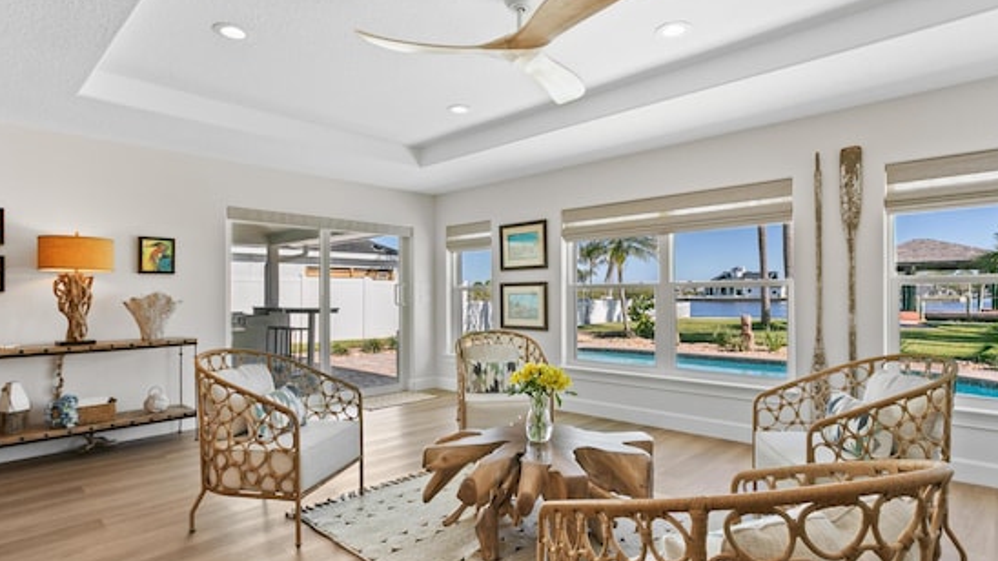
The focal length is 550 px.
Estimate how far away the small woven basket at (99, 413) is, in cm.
406.6
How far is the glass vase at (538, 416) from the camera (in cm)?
276.2
